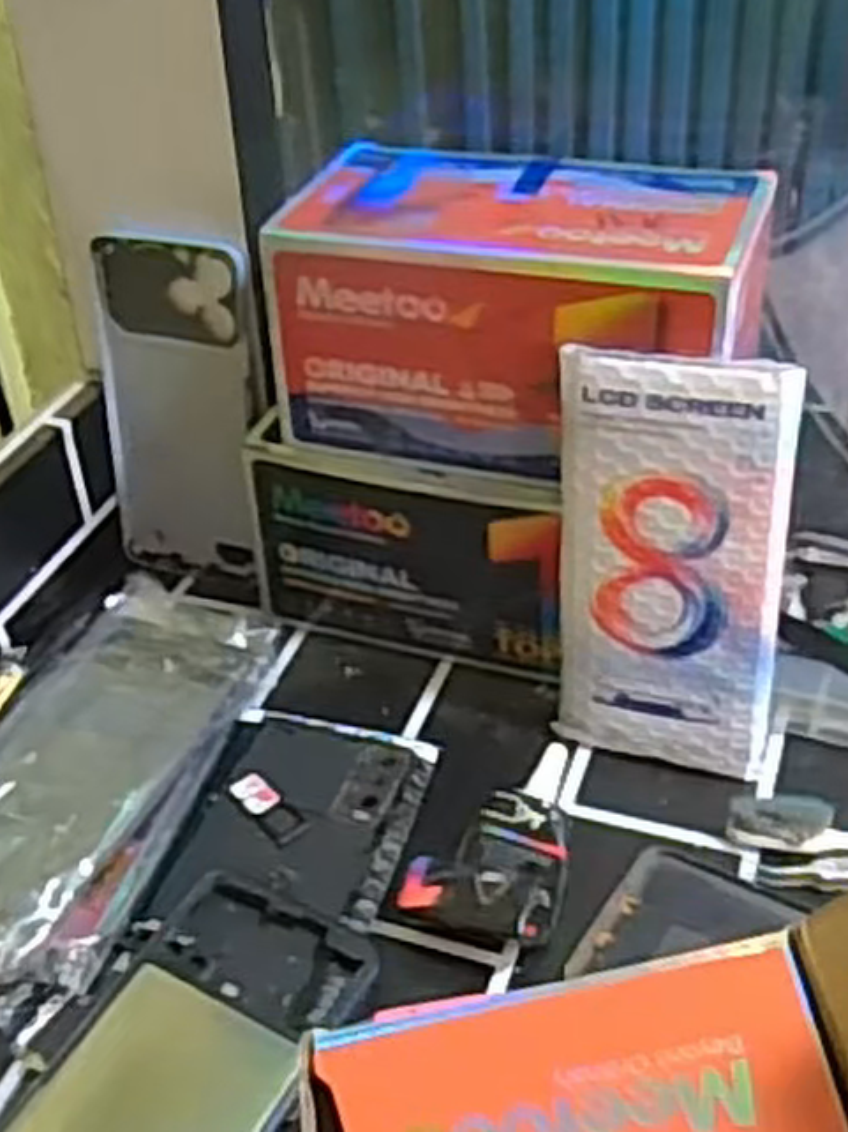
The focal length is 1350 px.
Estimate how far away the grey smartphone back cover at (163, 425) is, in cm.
62.3
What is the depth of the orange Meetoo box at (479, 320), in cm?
53.0
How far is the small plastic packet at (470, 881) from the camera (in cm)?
48.1
